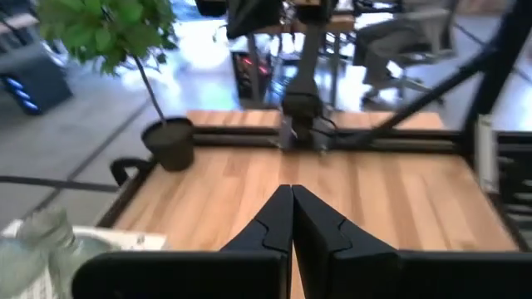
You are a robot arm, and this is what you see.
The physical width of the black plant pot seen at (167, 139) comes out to 0.106 meters.
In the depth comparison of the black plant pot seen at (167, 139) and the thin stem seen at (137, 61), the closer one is the thin stem.
